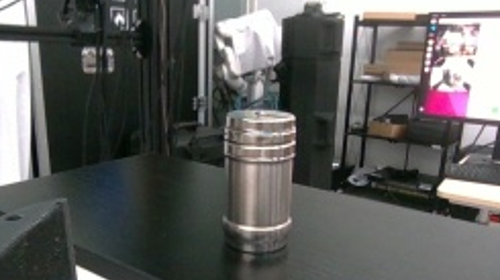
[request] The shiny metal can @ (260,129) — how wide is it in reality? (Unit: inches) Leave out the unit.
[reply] 1.4
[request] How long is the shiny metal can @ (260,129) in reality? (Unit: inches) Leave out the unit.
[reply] 3.2
